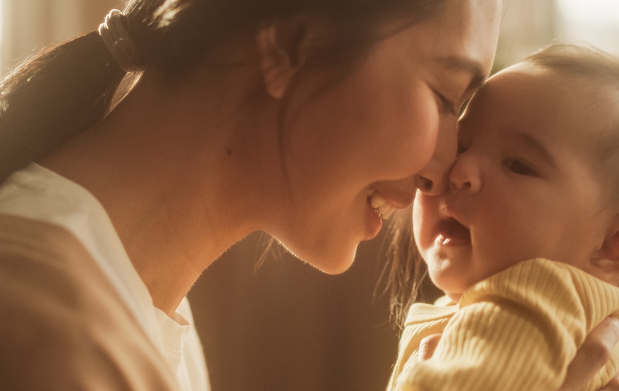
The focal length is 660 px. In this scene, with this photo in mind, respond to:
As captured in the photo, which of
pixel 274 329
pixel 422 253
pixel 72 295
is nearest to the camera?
pixel 72 295

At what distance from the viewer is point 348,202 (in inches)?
38.2

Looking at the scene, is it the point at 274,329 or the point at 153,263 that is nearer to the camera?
the point at 153,263

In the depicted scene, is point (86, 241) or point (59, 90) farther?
point (59, 90)

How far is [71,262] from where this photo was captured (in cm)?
71

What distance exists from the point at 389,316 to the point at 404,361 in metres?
0.69

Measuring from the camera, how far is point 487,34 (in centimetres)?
91

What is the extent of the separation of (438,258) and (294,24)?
42cm

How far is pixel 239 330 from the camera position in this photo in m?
1.74

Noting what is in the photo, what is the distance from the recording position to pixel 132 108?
0.88m

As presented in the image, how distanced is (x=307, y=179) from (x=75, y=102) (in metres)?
0.34

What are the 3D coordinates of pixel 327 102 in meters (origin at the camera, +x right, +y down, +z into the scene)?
(0.02, -0.12, 0.87)

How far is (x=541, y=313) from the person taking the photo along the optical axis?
82cm

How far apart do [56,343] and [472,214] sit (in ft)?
1.94

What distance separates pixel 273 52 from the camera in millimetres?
858

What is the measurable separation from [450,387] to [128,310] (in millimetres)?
375

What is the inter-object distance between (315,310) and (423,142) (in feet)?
3.13

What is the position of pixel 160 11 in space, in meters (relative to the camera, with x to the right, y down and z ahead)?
(-0.20, -0.25, 0.87)

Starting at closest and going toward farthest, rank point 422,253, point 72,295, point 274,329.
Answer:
point 72,295 < point 422,253 < point 274,329

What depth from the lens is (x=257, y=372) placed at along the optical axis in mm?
1743

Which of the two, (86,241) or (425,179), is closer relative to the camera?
(86,241)

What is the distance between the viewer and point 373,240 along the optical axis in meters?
1.73

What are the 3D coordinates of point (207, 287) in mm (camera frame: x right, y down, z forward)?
(-273, 247, 1767)
